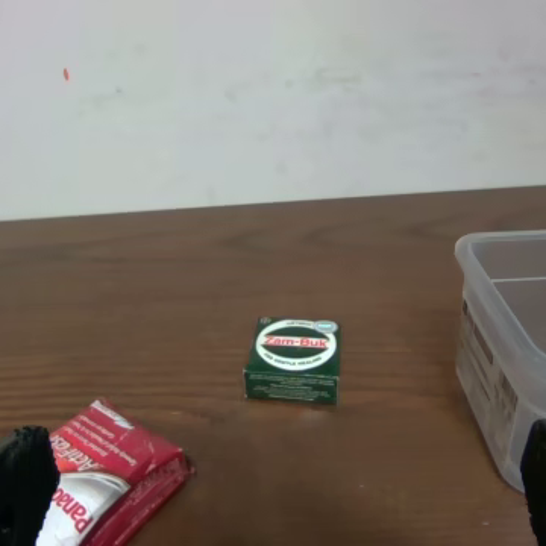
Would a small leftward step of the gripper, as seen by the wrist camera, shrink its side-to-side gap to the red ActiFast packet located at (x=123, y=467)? yes
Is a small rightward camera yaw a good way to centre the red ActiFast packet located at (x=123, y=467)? no
